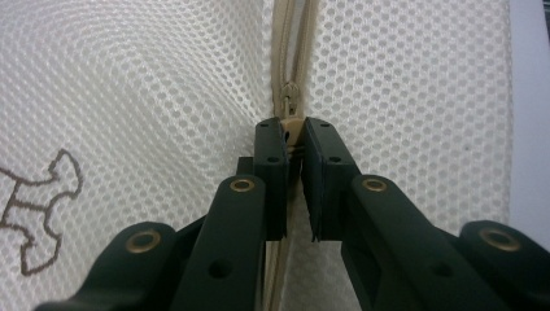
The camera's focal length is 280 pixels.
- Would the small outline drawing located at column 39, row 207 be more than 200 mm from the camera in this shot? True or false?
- False
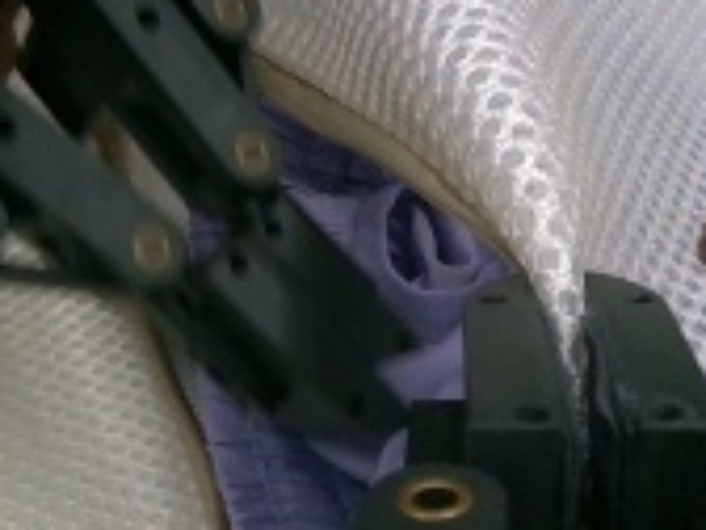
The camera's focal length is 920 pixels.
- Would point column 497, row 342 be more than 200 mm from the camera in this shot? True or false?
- False
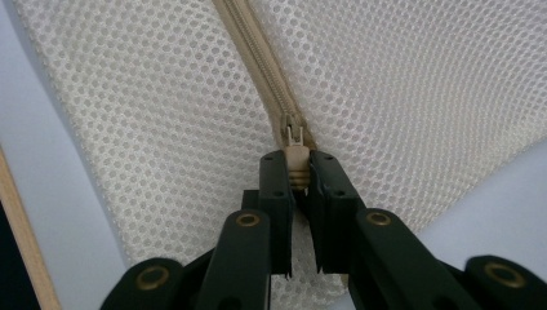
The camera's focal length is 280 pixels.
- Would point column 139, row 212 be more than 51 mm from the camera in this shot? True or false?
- True
